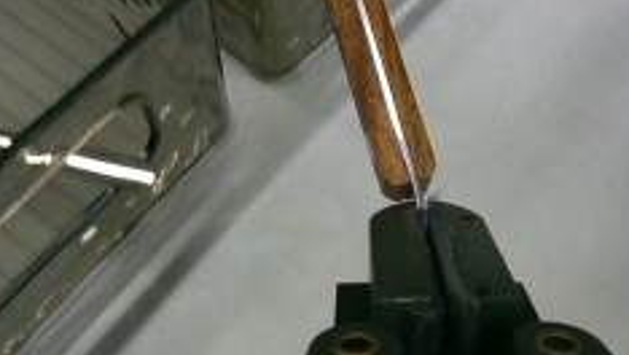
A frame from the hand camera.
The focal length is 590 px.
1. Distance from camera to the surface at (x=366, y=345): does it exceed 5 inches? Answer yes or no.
no
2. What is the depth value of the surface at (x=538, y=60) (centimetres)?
24.2 centimetres
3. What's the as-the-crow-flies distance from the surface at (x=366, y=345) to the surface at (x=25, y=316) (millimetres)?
138 millimetres
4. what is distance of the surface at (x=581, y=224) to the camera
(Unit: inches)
8.3 inches
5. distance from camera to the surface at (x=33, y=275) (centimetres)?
16.5 centimetres
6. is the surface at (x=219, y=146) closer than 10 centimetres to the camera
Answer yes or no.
no
